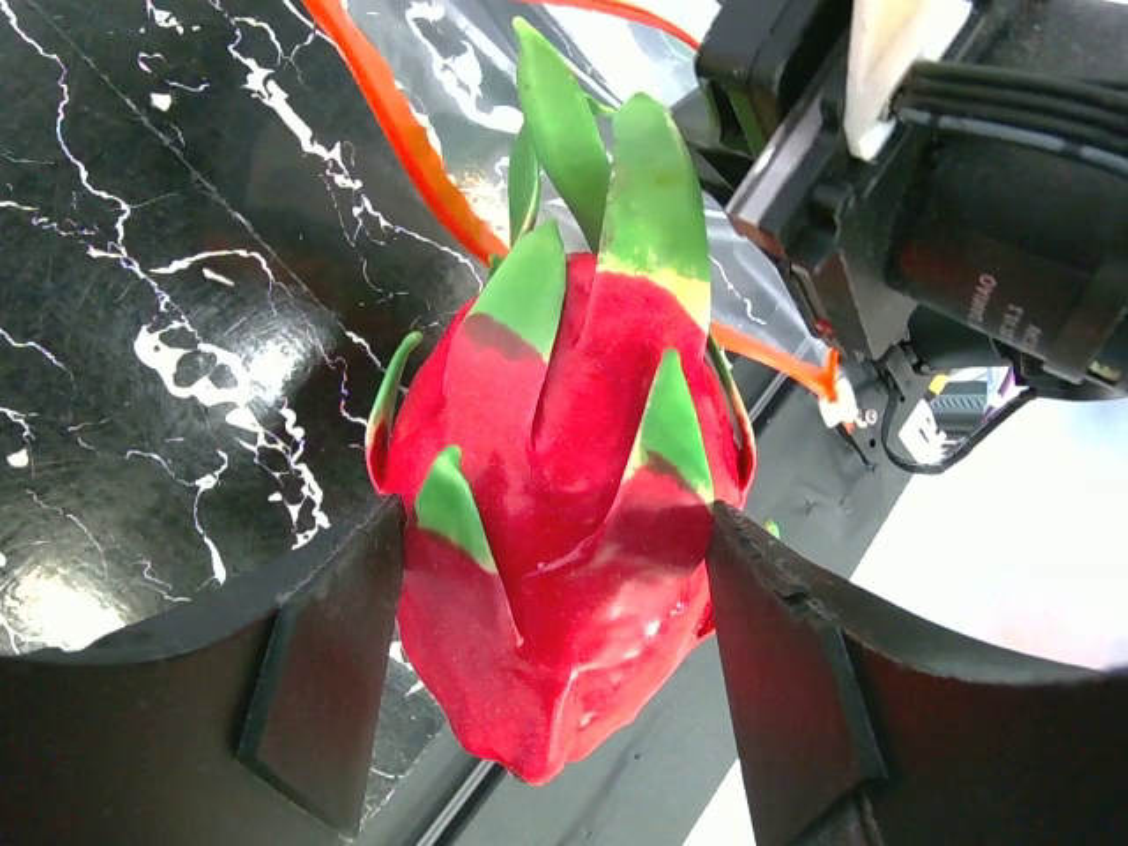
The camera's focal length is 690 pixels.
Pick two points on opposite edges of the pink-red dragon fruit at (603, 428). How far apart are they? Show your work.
Actual size ≈ 8.1 cm
Endpoints: (424, 364), (752, 482)
Size in the image = √((752 - 424)² + (482 - 364)²) = 349 px
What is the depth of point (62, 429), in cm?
23.7
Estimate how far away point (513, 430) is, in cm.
14.1
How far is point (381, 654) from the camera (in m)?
0.127
